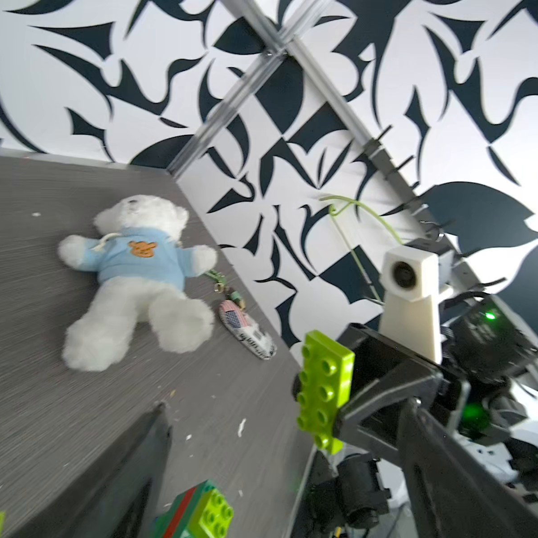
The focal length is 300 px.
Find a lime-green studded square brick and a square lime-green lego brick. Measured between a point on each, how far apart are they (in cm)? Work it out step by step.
Lime-green studded square brick: pixel (328, 359), depth ~ 16.3 cm
Square lime-green lego brick: pixel (212, 514), depth ~ 28.7 cm
Gap in the image plane ~ 19.9 cm
Depth gap = 28.7 - 16.3 = 12.4 cm
Straight-line distance = sqrt(gap in the image plane**2 + depth gap**2) = sqrt(19.9**2 + 12.4**2) = 23.4 cm
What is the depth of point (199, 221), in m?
0.828
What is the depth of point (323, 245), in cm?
82.9
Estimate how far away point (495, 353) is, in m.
0.244
